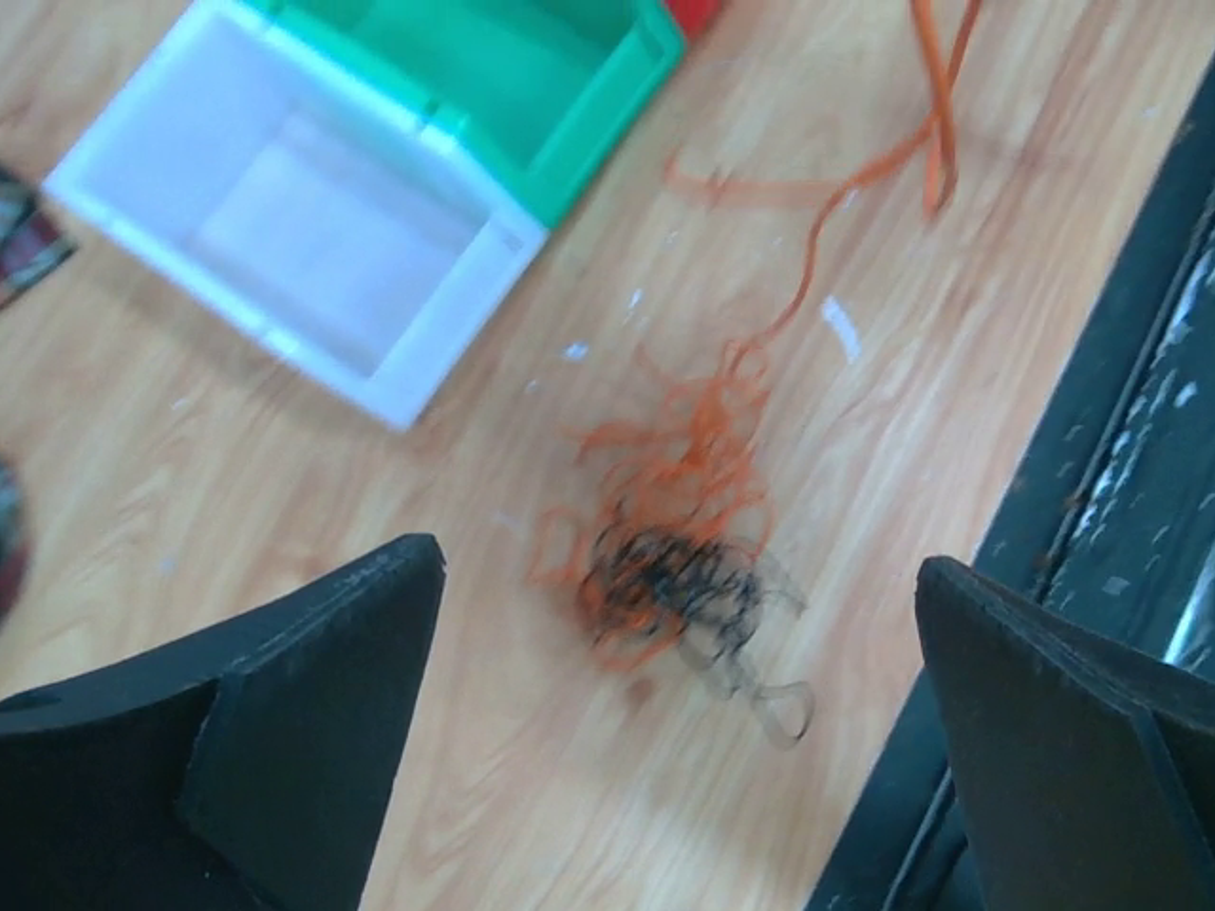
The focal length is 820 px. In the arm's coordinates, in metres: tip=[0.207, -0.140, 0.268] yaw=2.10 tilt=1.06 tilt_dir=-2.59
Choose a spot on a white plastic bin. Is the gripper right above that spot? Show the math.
White plastic bin: at (319, 217)
Spot straight below the gripper: (701, 602)
Error right in the image ≈ -0.204 m
Error up in the image ≈ 0.197 m
Image right, in the arm's axes = (cos(yaw), sin(yaw)) = (cos(2.10), sin(2.10)) = (-0.505, 0.863)
Image up, in the arm's axes = (-sin(yaw), cos(yaw)) = (-0.863, -0.505)
Move = error right × image right + error up × image up = -0.204 × (-0.505, 0.863) + 0.197 × (-0.863, -0.505) = (-0.067, -0.276) m
New position = tip + move = (0.207, -0.140) + (-0.067, -0.276) = (0.140, -0.416) m
Length of the move = √((-0.067)² + (-0.276)²) = 0.284 m
Lined up (within 0.02 m)? 0.284 ≥ 0.02, so no
